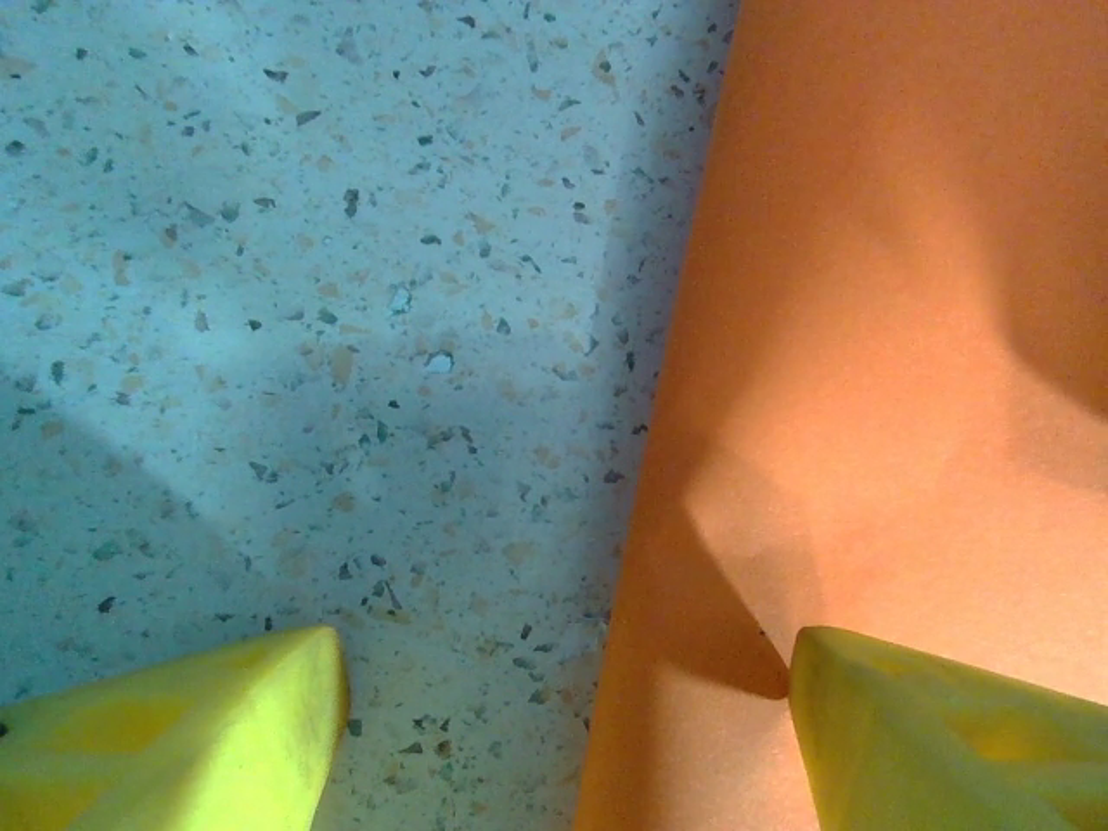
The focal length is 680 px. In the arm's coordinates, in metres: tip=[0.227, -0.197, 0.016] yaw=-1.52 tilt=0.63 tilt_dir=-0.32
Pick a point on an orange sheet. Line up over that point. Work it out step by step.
Orange sheet: pixel (875, 463)
Going straight down, the gripper lands at: (549, 649)
Offset right in the picture ≈ 0.050 m
Offset up in the picture ≈ 0.029 m
Picture right, in the arm's axes = (cos(yaw), sin(yaw)) = (cos(-1.52), sin(-1.52)) = (0.051, -0.999)
Picture up, in the arm's axes = (-sin(yaw), cos(yaw)) = (0.999, 0.051)
Move = offset right × picture right + offset up × picture up = 0.050 × (0.051, -0.999) + 0.029 × (0.999, 0.051) = (0.032, -0.048) m
New position = tip + move = (0.227, -0.197) + (0.032, -0.048) = (0.259, -0.245) m
Distance to move = √(0.032² + (-0.048)²) = 0.058 m
Lined up already (within 0.02 m)? 0.058 ≥ 0.02, so no
